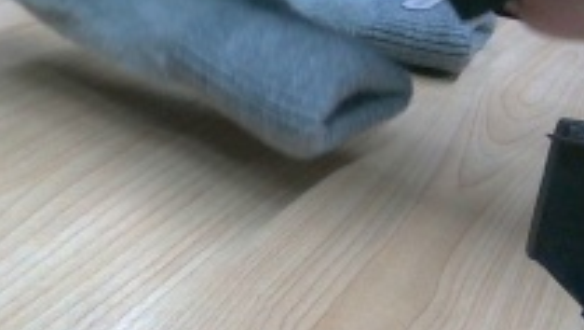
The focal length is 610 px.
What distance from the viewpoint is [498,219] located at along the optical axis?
0.241 meters

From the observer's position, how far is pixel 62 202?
216mm

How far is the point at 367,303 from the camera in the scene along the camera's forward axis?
194 millimetres

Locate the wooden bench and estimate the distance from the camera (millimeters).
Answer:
(149, 286), 186 millimeters

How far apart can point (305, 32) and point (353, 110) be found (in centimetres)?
3.4

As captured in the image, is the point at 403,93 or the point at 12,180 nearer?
the point at 12,180

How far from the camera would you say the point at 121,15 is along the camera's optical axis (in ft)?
0.759

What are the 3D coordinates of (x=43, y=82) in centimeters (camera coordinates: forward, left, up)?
(29.9, 13.0, 4.3)

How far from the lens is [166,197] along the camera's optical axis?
226mm

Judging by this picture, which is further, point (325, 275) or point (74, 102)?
point (74, 102)

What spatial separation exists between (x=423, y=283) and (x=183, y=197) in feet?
0.289

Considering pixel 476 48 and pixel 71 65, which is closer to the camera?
pixel 71 65

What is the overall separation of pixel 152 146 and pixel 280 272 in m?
0.090

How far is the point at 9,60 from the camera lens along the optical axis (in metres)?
0.319

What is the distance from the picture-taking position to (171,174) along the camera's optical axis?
0.240m

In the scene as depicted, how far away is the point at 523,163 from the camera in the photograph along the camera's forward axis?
0.914 feet

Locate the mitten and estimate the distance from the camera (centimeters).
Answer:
[205, 40], 21.7 centimeters

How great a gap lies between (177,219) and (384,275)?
7.2cm

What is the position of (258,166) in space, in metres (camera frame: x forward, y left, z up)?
(0.253, 0.015, 0.000)
